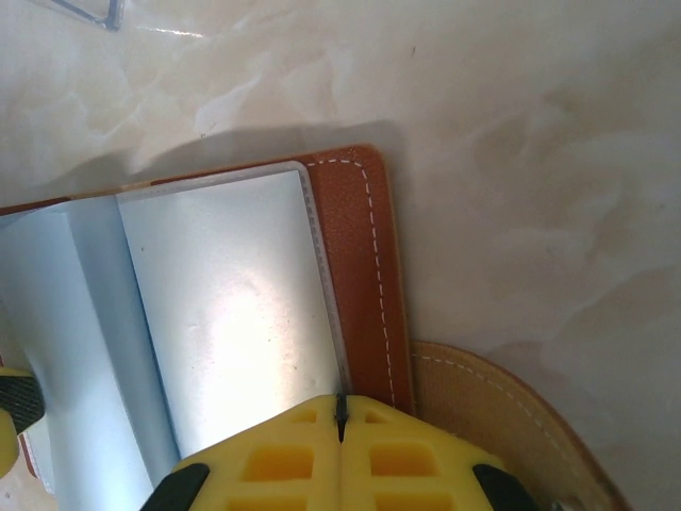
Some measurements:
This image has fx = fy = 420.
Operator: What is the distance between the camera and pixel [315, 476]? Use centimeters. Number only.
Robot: 6.1
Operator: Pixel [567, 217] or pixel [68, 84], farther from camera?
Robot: pixel [68, 84]
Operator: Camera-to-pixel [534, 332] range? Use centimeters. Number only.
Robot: 7.8
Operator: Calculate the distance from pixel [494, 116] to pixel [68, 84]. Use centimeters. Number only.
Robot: 11.7
